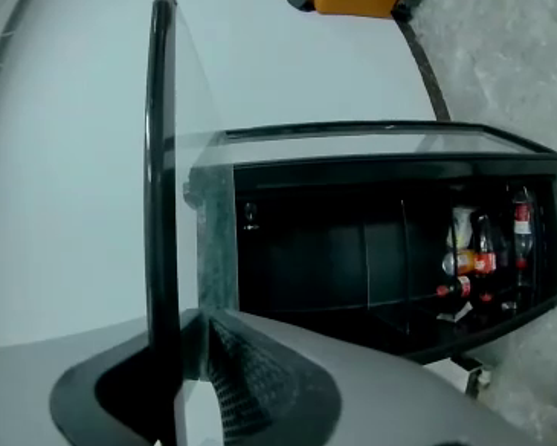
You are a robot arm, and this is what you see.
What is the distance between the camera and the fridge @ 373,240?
74.9 centimeters.

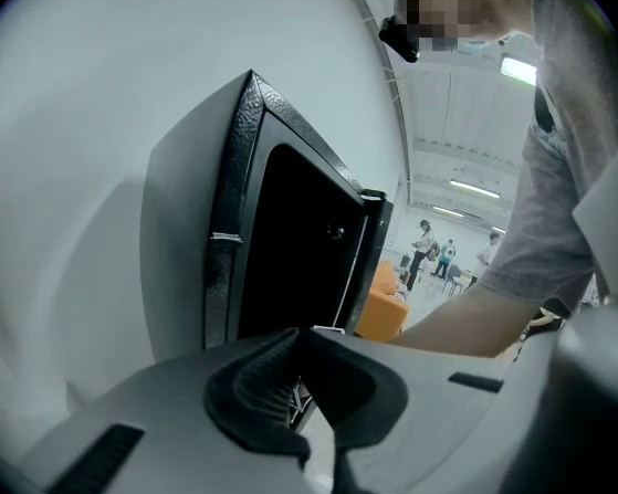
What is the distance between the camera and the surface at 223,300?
10.8 centimeters.

